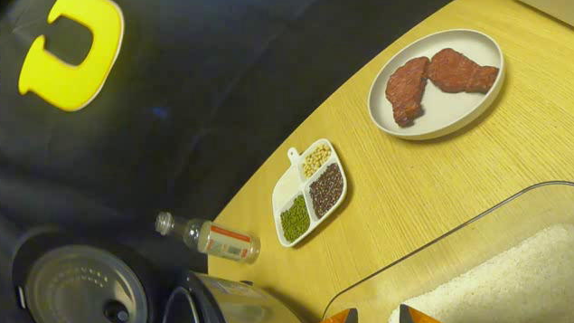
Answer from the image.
| depth reading for the spot at pixel column 351, row 176 | 38.7 cm |
| point-to-point distance the spot at pixel column 351, row 176–the spot at pixel column 165, row 311 | 35.2 cm |
| nearer item, the spot at pixel column 543, row 30 vs the spot at pixel column 165, row 311 | the spot at pixel column 543, row 30 |
| the spot at pixel column 183, row 127 depth | 57.9 cm |
| estimated depth of the spot at pixel column 180, row 208 | 69.7 cm |
| Distance (the spot at pixel column 543, row 30, the spot at pixel column 459, row 68) | 14.2 cm |
